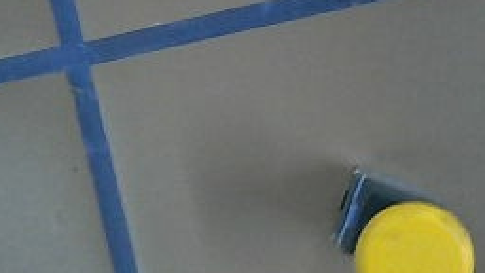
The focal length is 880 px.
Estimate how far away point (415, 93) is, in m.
0.359
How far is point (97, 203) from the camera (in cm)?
36.5
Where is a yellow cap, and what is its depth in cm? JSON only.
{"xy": [413, 254], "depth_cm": 28.6}
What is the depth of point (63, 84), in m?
0.363
